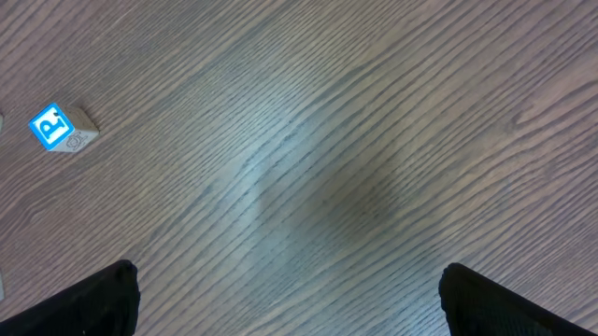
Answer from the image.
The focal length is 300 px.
Tell me how wide the blue-lettered cube is. Give it in centimeters. Digits only.
4.2

